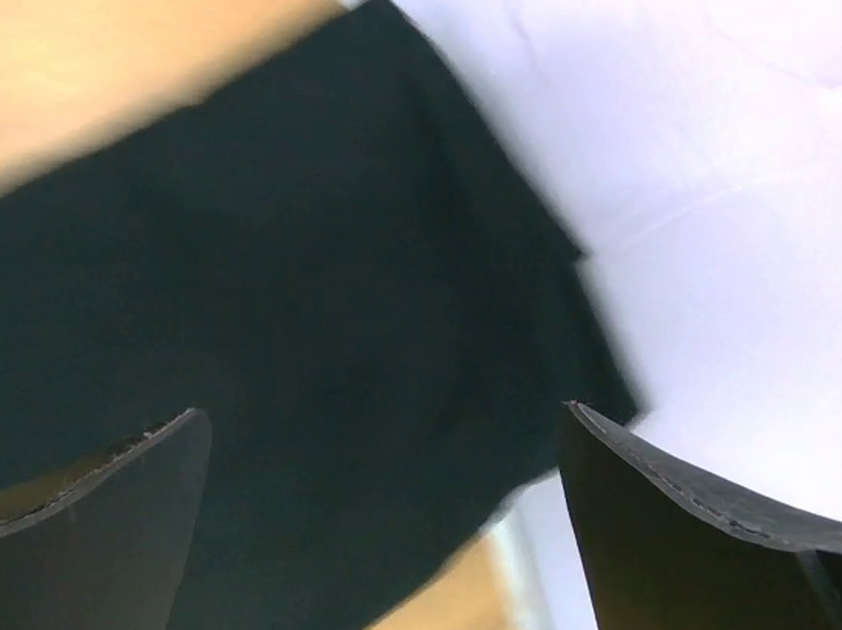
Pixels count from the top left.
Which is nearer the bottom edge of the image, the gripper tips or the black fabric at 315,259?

The gripper tips.

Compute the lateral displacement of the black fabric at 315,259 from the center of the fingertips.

3.4 cm to the left.

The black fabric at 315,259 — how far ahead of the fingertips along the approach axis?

12.8 cm.

